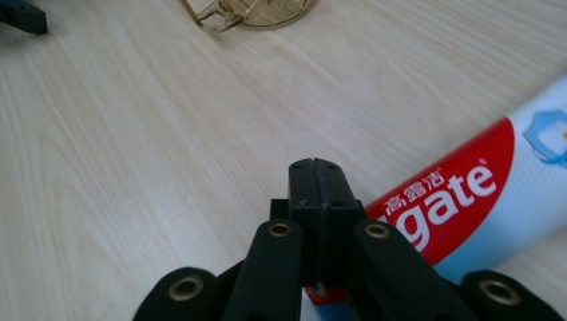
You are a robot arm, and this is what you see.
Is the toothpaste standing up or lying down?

The toothpaste is lying down.

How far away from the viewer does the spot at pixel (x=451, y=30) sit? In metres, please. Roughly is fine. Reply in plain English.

0.17 m from the camera.

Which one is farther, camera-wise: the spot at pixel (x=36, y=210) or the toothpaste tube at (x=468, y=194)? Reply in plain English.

The spot at pixel (x=36, y=210) is deeper.

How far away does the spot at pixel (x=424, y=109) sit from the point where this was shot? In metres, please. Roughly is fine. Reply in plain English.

The camera is 0.15 m from the spot at pixel (x=424, y=109).

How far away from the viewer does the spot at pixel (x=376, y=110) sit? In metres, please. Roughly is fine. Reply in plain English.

The camera is 0.16 m from the spot at pixel (x=376, y=110).

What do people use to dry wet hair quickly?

A hair dryer

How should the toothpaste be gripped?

Gently, without squeezing it

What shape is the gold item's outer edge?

Round

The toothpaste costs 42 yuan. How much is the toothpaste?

42 yuan

